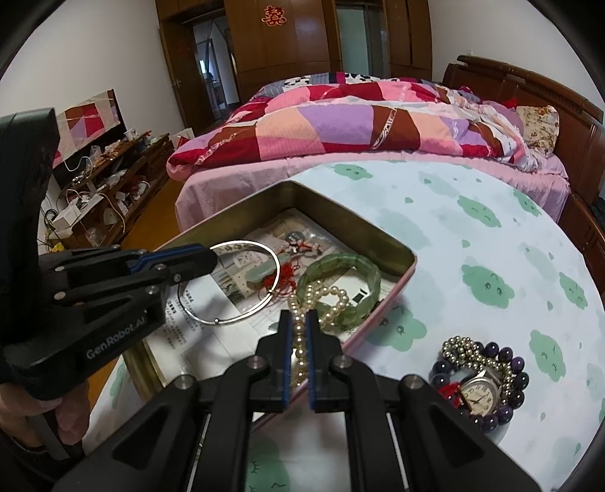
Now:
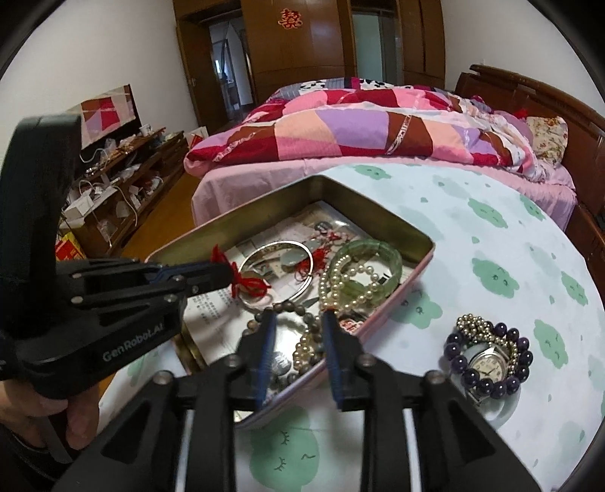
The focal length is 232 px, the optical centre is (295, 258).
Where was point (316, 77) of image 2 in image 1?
[301, 73]
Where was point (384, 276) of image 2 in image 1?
[361, 293]
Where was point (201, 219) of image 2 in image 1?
[185, 225]
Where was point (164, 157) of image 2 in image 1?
[150, 161]
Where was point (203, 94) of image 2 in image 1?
[189, 95]
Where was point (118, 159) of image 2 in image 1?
[104, 166]
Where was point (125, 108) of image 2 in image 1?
[109, 113]
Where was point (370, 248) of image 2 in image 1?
[345, 262]
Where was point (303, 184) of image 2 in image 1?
[272, 192]
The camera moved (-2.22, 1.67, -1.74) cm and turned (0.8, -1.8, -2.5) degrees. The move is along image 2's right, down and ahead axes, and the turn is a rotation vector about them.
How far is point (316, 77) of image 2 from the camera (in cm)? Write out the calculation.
In image 1: (301, 73)
Lens distortion: too large to triangulate
Depth ≈ 233.6 cm
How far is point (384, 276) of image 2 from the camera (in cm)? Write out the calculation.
In image 1: (361, 293)
Lens distortion: small
Without the rotation = (361, 293) rotated by (-0.8, 1.8, 2.5) degrees = (367, 300)
Disparity in y = 300 - 276 = 24 px
Pixels from centre = 300 - 258 = 42 px
Depth = (focal length · move down - pixels from centre · move ahead) / disparity = (232 · 1.67 - 42 · (-1.74)) / 24 = (387.44 - (-73.08)) / 24 = 460.52 / 24 = 19.2 cm
